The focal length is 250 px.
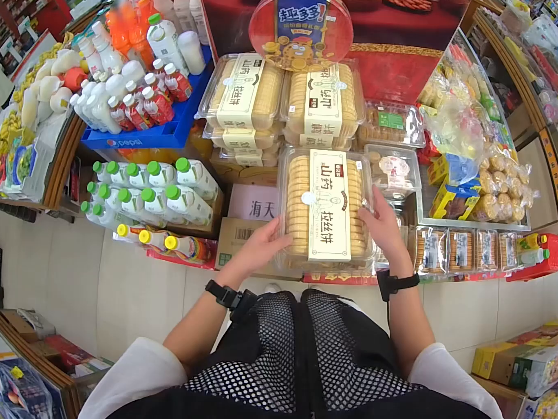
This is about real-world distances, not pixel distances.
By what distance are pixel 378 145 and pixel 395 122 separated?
101 mm

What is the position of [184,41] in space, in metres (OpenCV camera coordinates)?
(-0.297, -0.512, 0.604)

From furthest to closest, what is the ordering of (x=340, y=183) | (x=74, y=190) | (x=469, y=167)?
1. (x=74, y=190)
2. (x=469, y=167)
3. (x=340, y=183)

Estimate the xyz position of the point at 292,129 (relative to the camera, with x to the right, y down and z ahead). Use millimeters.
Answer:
(31, -198, 599)

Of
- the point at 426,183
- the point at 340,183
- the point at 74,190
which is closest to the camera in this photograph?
the point at 340,183

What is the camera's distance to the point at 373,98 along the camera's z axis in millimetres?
776

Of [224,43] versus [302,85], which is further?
[224,43]

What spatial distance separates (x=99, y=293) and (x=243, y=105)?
71.92 inches

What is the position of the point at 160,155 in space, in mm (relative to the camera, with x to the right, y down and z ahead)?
(-458, -206, 875)

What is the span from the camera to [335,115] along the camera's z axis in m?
0.53

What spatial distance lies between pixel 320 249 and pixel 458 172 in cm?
61.1

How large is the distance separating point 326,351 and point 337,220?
277 millimetres

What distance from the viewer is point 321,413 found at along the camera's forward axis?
0.617ft

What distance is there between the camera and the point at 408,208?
80.7cm

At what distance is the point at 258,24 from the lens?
1.527ft

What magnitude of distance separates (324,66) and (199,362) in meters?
0.72

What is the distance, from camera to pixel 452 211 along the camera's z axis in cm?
74.3

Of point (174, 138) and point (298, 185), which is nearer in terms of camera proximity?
point (298, 185)

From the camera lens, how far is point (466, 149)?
63.3 centimetres

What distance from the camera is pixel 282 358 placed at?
296mm

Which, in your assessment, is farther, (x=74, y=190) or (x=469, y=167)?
(x=74, y=190)

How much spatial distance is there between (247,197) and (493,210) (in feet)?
3.19

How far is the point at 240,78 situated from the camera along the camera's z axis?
1.940 feet
